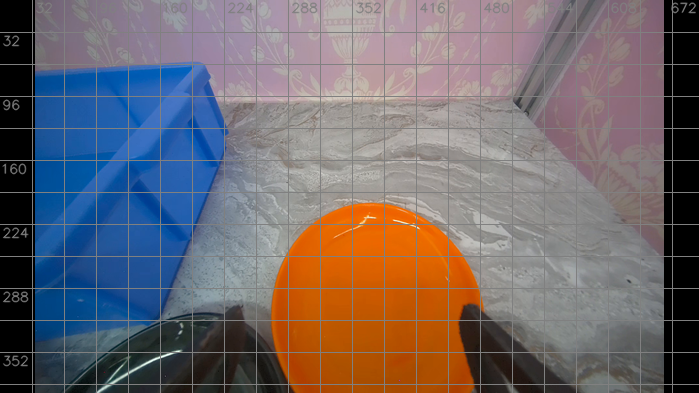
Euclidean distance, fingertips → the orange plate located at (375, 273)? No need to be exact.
97 mm
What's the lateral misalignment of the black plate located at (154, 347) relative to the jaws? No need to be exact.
128 mm left
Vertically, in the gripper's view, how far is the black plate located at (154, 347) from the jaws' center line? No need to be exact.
63 mm down
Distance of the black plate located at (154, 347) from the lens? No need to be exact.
145 mm
